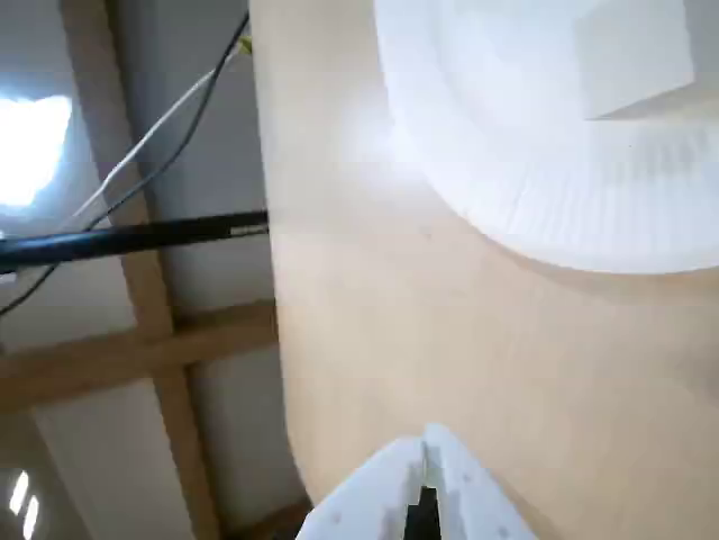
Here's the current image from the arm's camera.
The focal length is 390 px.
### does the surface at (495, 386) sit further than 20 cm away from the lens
No

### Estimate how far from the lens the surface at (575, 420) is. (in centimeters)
9.7 cm

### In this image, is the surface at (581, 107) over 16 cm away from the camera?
No

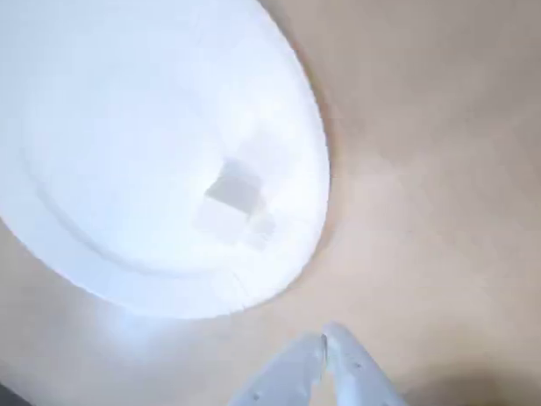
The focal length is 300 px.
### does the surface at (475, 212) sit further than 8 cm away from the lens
Yes

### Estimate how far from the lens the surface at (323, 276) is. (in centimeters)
16.3 cm

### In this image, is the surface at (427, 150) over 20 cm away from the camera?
No

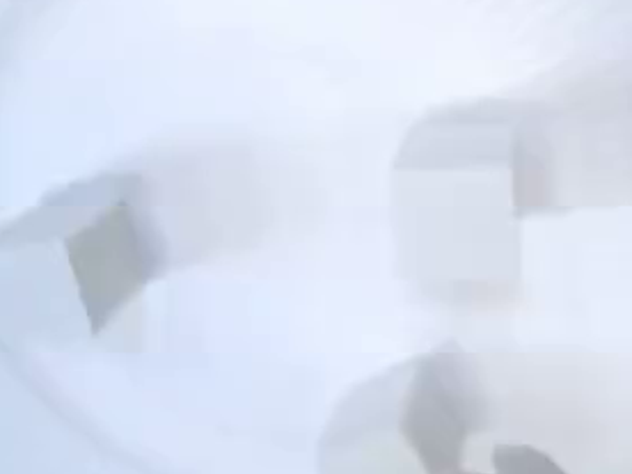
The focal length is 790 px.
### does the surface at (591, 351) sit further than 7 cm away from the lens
Yes

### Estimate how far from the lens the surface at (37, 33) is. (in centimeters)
14.9 cm

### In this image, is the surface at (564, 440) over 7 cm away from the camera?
Yes

